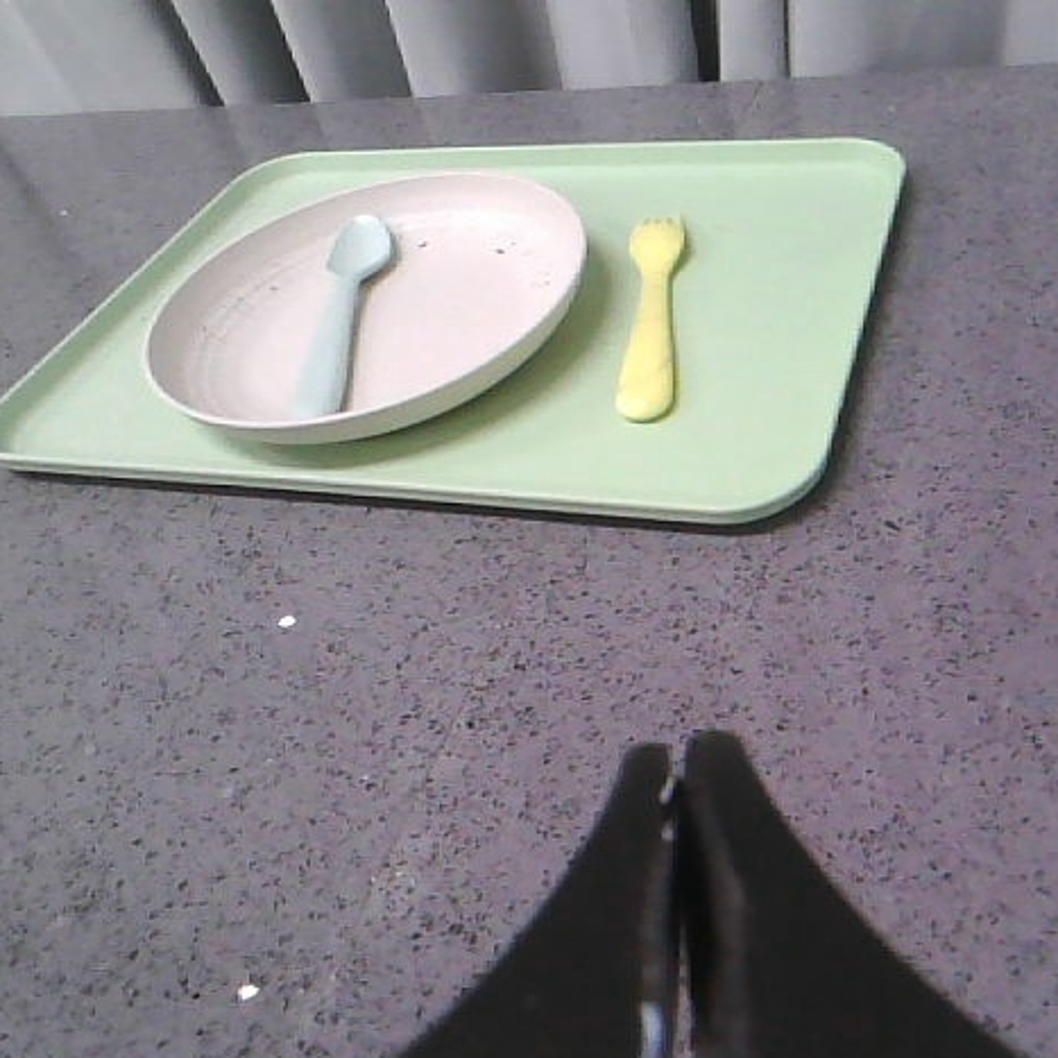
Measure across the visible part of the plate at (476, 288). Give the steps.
Real size ~ 18.9 cm
Opposite edges: (153, 383), (582, 240)
Size in the image = sqrt((582 - 153)**2 + (383 - 240)**2) = 452 px
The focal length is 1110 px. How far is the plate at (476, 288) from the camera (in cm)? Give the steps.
Distance from the camera = focal length * real size / size in the image = 1110 * 18.9 / 452 = 46.4 cm
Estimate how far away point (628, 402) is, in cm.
43.2
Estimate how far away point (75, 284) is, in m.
0.595
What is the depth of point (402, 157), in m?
0.627
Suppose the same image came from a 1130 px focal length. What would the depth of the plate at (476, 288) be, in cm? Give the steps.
Distance from the camera = focal length * real size / size in the image = 1130 * 18.9 / 452 = 47.2 cm
